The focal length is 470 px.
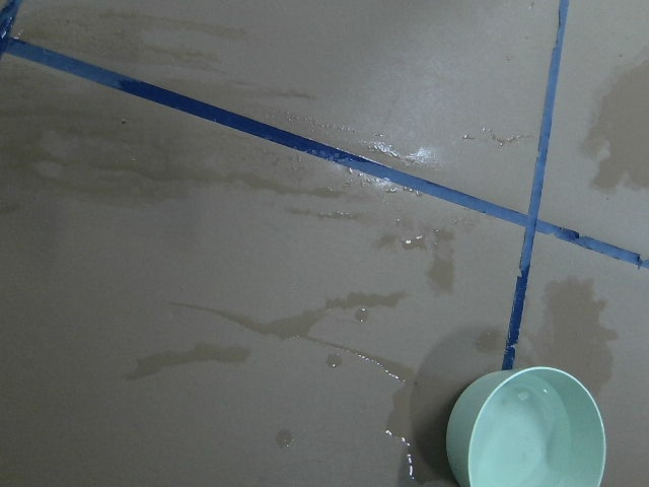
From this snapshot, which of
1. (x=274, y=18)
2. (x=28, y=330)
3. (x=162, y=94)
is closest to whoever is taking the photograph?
(x=28, y=330)

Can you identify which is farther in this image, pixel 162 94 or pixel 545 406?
pixel 545 406

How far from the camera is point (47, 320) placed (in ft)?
0.896

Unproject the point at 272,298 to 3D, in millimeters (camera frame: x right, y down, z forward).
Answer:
(-35, 35, 317)

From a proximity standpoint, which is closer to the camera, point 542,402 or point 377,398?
point 377,398

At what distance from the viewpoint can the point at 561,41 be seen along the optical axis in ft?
1.358

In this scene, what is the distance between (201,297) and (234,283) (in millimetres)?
23

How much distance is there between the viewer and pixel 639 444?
1.359 ft

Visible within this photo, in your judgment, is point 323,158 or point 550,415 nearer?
point 323,158

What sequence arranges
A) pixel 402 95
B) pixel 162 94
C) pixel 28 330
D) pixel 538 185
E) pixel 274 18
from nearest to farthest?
pixel 28 330 < pixel 162 94 < pixel 274 18 < pixel 402 95 < pixel 538 185

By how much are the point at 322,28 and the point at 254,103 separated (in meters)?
0.079

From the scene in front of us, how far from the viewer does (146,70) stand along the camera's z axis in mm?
299

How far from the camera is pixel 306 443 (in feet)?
1.045

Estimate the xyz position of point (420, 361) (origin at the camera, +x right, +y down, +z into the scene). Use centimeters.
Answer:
(7.1, 8.5, 35.0)

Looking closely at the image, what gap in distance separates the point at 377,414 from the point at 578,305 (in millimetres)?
202

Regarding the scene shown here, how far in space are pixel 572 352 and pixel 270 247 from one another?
272 mm

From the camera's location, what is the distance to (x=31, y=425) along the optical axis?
10.52 inches

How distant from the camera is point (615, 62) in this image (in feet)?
1.423

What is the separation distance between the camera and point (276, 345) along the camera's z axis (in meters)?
0.316

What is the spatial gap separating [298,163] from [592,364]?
0.994ft

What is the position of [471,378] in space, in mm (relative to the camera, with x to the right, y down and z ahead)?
(112, 102, 363)

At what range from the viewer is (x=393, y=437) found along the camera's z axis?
339mm

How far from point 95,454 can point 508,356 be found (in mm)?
300
